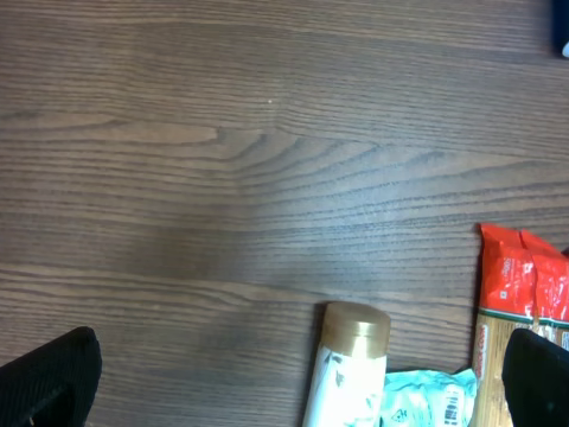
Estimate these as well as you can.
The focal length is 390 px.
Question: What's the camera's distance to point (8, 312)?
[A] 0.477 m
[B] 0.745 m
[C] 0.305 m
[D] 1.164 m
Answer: C

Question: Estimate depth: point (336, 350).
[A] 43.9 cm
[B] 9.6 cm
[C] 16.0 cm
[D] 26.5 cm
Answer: D

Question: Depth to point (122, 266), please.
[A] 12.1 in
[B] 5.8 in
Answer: A

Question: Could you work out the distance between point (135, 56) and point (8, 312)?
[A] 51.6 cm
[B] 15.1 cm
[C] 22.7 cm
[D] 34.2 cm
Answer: C

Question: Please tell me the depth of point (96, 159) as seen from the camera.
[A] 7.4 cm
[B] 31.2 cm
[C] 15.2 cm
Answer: B

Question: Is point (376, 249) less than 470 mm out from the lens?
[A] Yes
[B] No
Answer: A

